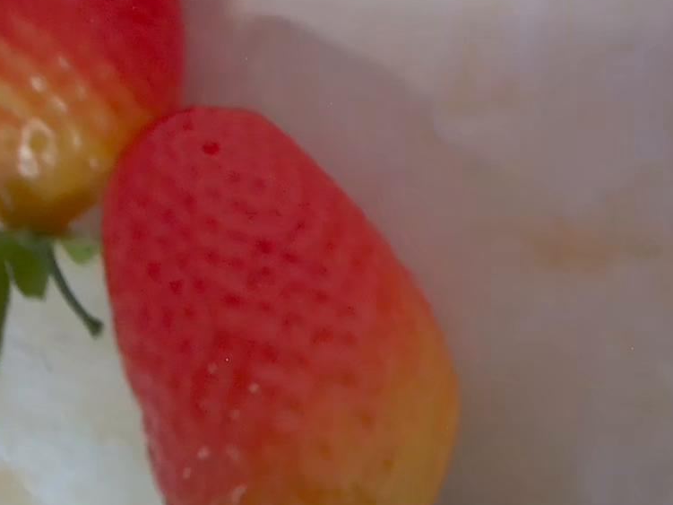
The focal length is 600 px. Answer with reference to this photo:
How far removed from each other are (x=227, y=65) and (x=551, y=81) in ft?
0.17

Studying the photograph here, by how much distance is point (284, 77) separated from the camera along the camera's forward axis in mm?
97

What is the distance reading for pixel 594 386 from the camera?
8.5cm

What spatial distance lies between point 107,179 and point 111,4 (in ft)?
0.07

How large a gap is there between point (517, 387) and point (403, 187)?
0.03 metres

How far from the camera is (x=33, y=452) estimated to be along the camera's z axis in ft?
0.41

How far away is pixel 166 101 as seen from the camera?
8.7 cm

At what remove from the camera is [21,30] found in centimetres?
7.9

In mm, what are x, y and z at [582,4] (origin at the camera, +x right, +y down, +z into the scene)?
(34, -32, 80)

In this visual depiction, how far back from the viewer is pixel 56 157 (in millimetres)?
81

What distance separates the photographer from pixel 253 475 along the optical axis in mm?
69

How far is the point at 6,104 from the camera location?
0.08 metres

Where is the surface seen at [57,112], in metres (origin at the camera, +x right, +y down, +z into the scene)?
(-0.035, -0.017, 0.080)

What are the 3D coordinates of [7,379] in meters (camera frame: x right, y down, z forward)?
(-0.064, 0.023, 0.125)

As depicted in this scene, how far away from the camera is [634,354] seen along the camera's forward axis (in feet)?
0.27

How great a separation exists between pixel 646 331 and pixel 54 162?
0.272 ft
